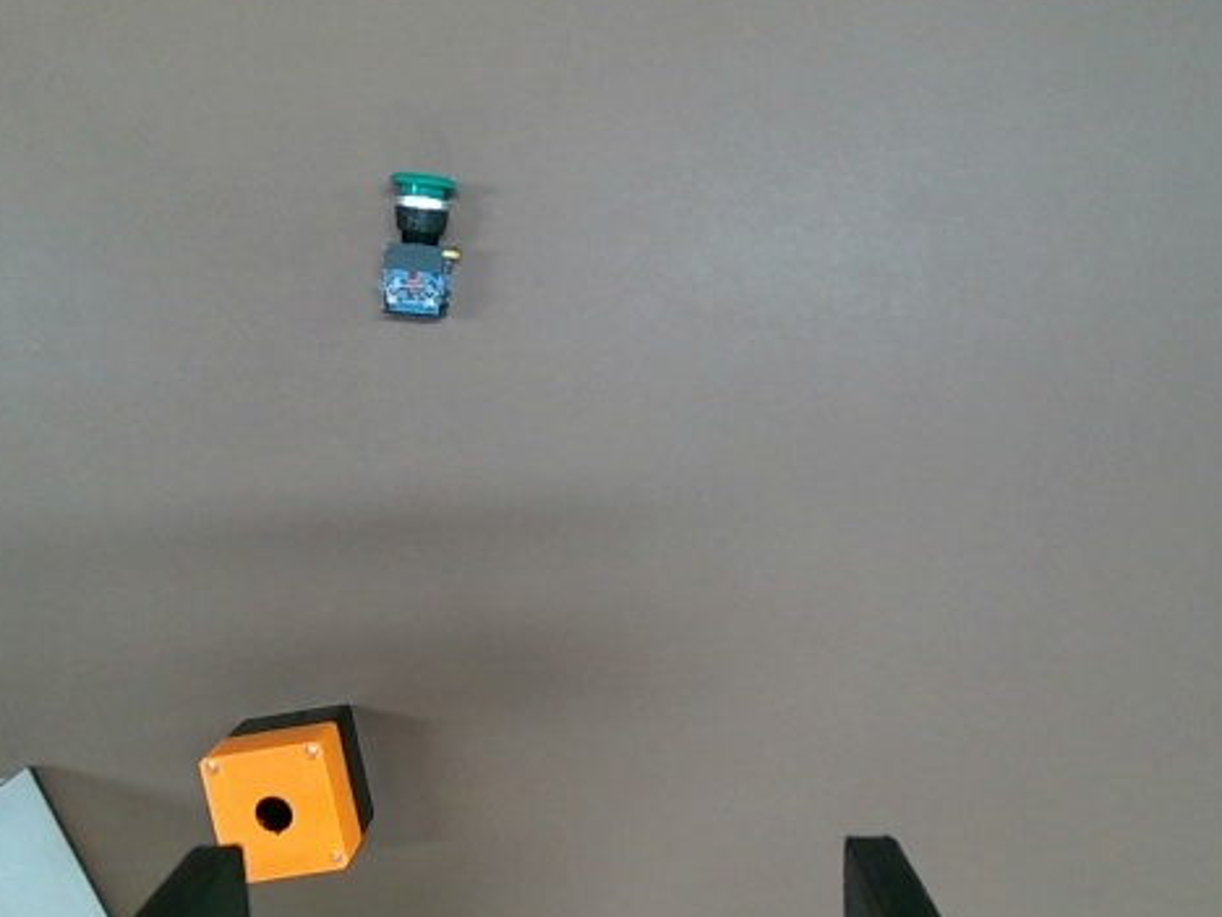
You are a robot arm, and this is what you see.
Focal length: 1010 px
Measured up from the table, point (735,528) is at 0 in.
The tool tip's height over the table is 18 in.
